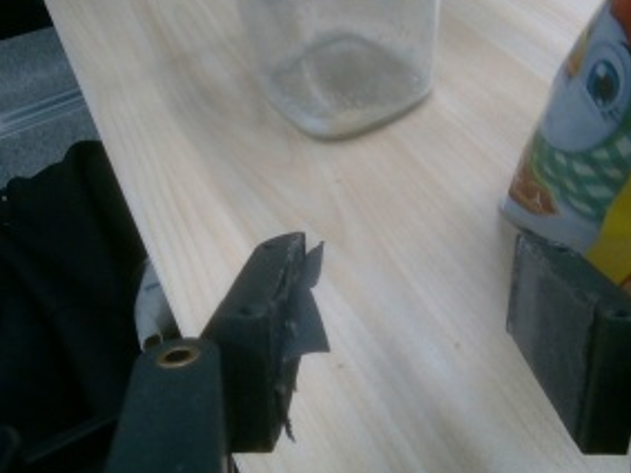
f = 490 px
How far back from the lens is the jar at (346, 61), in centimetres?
It's roughly 18.4 centimetres from the lens.
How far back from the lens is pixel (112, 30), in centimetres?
It's roughly 28.4 centimetres from the lens.
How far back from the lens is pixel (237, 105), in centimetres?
It's roughly 23.1 centimetres from the lens.
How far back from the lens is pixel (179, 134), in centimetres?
It's roughly 22.3 centimetres from the lens.
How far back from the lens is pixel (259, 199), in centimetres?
It's roughly 19.5 centimetres from the lens.
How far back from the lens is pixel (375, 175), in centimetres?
It's roughly 19.6 centimetres from the lens.
